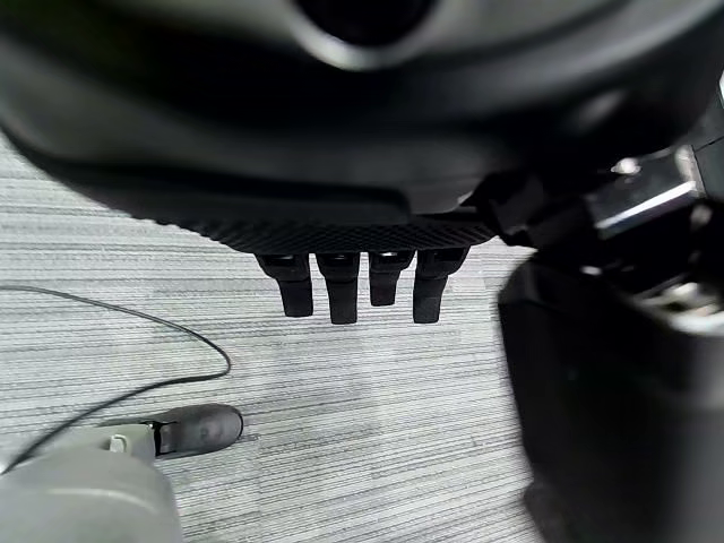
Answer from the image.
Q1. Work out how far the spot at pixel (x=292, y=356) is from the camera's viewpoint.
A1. 60.4 centimetres.

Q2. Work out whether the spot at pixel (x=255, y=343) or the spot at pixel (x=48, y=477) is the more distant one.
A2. The spot at pixel (x=255, y=343).

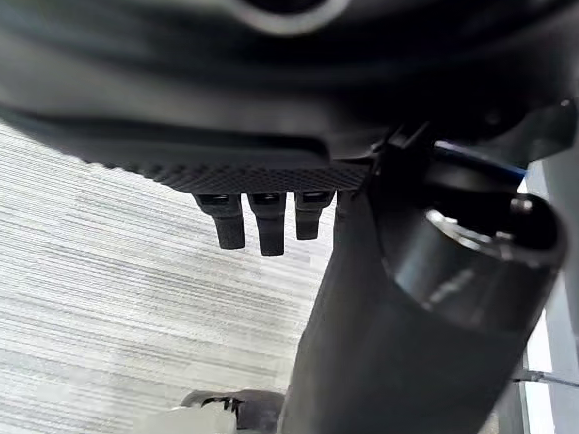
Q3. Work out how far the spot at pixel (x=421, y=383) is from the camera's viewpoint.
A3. 7.3 centimetres.

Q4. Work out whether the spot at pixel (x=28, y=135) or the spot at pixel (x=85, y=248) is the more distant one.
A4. The spot at pixel (x=85, y=248).

